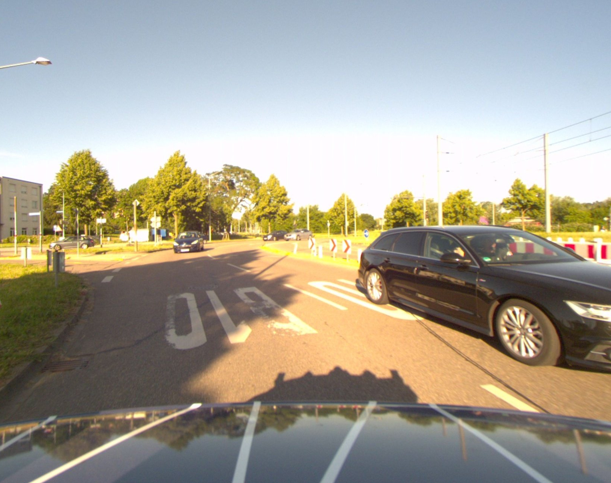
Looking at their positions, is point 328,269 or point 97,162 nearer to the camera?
point 328,269

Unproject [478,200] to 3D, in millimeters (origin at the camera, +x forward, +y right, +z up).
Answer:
(71657, 32783, 8137)

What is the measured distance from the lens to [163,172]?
42564 mm

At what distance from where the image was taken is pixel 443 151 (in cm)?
3003

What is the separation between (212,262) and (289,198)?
151ft

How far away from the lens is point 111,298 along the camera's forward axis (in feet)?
25.9

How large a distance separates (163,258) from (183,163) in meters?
28.2

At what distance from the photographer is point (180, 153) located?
43486mm

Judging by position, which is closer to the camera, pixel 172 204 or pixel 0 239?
pixel 172 204

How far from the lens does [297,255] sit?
17.1 m

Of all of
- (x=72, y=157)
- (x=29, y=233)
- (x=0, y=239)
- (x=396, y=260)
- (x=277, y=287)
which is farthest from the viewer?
(x=29, y=233)

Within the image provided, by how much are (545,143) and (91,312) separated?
117 ft

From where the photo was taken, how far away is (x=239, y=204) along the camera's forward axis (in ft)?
196

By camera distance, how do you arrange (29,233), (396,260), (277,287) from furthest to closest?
(29,233) > (277,287) > (396,260)

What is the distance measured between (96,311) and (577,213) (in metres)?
91.6

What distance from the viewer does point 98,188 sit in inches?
1580

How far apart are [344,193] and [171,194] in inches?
1785

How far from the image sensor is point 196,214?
153ft

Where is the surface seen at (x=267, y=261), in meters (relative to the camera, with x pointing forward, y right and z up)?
(15.17, -1.77, -0.91)

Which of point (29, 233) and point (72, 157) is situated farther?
point (29, 233)

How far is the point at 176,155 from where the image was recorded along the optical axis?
43693 mm

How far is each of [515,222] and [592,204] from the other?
16.3 metres

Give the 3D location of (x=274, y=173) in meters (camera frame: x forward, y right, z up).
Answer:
(60.04, -5.93, 12.13)
